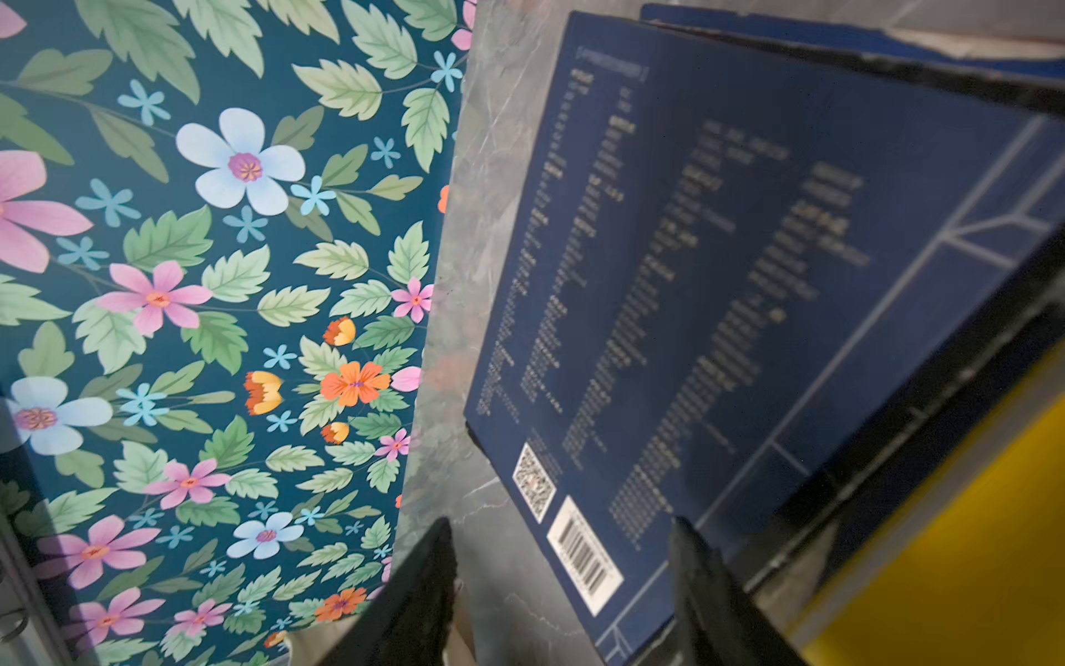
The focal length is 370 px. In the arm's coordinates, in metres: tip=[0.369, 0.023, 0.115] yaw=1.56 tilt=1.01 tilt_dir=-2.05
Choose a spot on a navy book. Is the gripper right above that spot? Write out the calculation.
Navy book: at (750, 259)
Where the gripper would land: (660, 490)
Offset right in the image ≈ 0.024 m
Offset up in the image ≈ 0.066 m
Image right, in the arm's axes = (cos(yaw), sin(yaw)) = (cos(1.56), sin(1.56)) = (0.011, 1.000)
Image up, in the arm's axes = (-sin(yaw), cos(yaw)) = (-1.000, 0.011)
Move = offset right × image right + offset up × image up = 0.024 × (0.011, 1.000) + 0.066 × (-1.000, 0.011) = (-0.066, 0.025) m
New position = tip + move = (0.369, 0.023) + (-0.066, 0.025) = (0.303, 0.048) m
Length of the move = √((-0.066)² + 0.025²) = 0.071 m
Lined up (within 0.02 m)? 0.071 ≥ 0.02, so no
